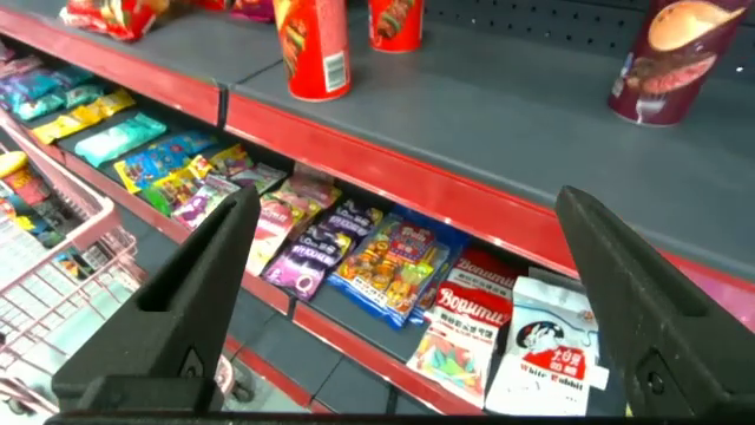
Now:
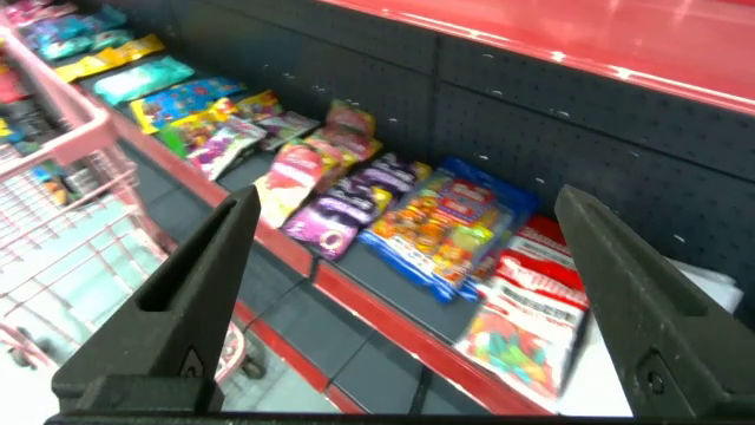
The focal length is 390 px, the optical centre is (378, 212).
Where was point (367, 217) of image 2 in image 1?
[332, 261]
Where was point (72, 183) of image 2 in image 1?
[84, 260]
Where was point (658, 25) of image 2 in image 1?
[466, 210]
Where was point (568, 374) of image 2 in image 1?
[490, 379]
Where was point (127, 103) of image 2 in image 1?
[109, 164]
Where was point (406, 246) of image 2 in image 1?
[364, 284]
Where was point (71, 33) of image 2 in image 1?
[41, 91]
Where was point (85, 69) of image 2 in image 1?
[61, 129]
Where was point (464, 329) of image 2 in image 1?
[413, 350]
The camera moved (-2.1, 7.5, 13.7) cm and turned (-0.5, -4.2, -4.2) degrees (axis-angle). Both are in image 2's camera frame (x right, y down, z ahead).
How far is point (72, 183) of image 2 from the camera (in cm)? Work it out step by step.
Same point in image 1: (84, 260)
Lens distortion: small
Without the rotation = (84, 260) rotated by (0.5, 4.2, 4.2) degrees = (124, 235)
Disparity in x = 124 - 72 = 52 px
Pixels from centre = 124 - 378 = -254 px
Depth = (focal length * move right - pixels from centre * move ahead) / disparity = (390 * (-2.1) - (-254) * 13.7) / 52 = (-819 - (-3479.8)) / 52 = 2660.8 / 52 = 51.2 cm
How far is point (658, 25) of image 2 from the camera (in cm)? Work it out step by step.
Same point in image 1: (466, 210)
Lens distortion: small
Without the rotation = (466, 210) rotated by (0.5, 4.2, 4.2) degrees = (497, 214)
Disparity in y = 214 - 25 = 189 px
Pixels from centre = 214 - 212 = 2 px
Depth = (focal length * move down - pixels from centre * move ahead) / disparity = (390 * 7.5 - 2 * 13.7) / 189 = (2925 - 27.4) / 189 = 2897.6 / 189 = 15.3 cm
